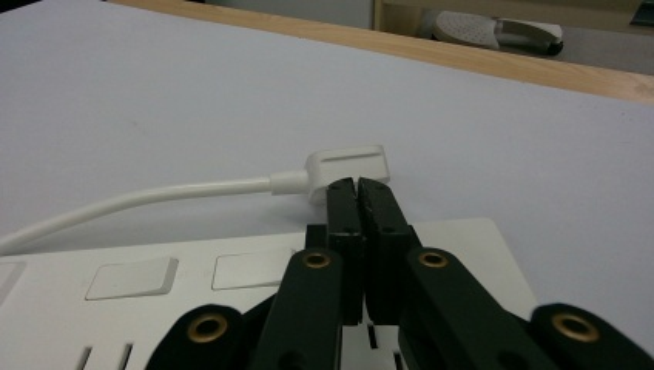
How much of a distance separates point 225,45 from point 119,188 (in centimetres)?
19.7

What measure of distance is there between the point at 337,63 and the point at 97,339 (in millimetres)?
252

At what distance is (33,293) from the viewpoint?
0.380ft

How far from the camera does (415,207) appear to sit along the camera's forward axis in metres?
0.170

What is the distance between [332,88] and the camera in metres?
0.257

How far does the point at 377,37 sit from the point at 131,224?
0.314 m

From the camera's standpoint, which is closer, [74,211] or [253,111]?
[74,211]

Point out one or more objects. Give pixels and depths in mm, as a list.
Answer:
- strip [155, 285]: 115 mm
- plug [347, 165]: 145 mm

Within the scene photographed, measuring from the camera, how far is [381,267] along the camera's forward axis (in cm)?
7.6

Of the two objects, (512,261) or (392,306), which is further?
(512,261)

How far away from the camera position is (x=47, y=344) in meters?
0.103

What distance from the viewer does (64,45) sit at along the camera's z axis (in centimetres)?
34.6

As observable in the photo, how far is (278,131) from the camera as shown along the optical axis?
0.724 ft

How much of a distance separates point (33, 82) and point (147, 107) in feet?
0.422

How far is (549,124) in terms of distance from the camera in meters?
0.215

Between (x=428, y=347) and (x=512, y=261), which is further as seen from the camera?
(x=512, y=261)

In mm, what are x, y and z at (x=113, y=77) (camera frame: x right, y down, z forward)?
(-184, -92, 287)

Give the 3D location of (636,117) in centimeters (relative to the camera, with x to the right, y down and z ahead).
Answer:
(20.0, -4.3, 21.6)
